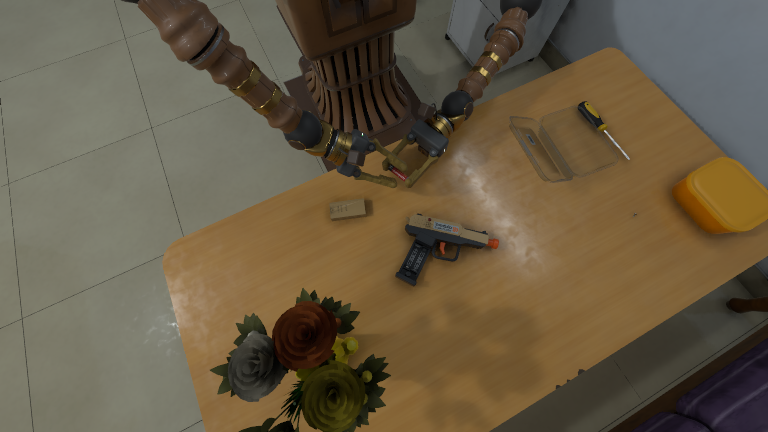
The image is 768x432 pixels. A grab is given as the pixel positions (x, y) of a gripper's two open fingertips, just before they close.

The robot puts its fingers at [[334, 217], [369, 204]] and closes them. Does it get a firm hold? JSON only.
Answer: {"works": false, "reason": "finger_hits_object"}

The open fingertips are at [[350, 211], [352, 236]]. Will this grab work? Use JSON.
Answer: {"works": false, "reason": "finger_hits_object"}

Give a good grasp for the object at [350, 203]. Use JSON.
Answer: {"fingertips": [[347, 198], [349, 223]]}

